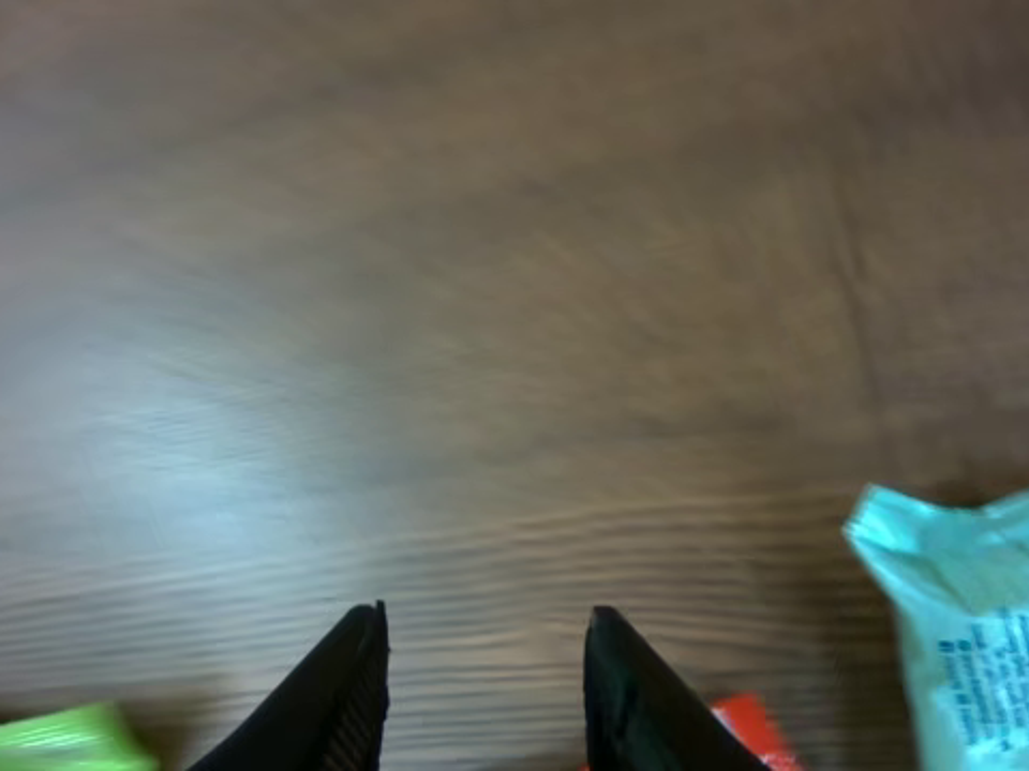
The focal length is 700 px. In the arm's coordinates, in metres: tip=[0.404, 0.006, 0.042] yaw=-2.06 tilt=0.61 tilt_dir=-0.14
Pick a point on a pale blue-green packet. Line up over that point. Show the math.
Pale blue-green packet: at (1027, 579)
Spot straight below the gripper: (548, 578)
Offset right in the picture ≈ 0.078 m
Offset up in the picture ≈ 0.006 m
Picture right, in the arm's axes = (cos(yaw), sin(yaw)) = (cos(-2.06), sin(-2.06)) = (-0.470, -0.883)
Picture up, in the arm's axes = (-sin(yaw), cos(yaw)) = (0.883, -0.470)
Move = offset right × picture right + offset up × picture up = 0.078 × (-0.470, -0.883) + 0.006 × (0.883, -0.470) = (-0.031, -0.072) m
Target = tip + move = (0.404, 0.006) + (-0.031, -0.072) = (0.373, -0.066) m
Length of the move = √((-0.031)² + (-0.072)²) = 0.078 m
Lined up already (within 0.02 m)? 0.078 ≥ 0.02, so no
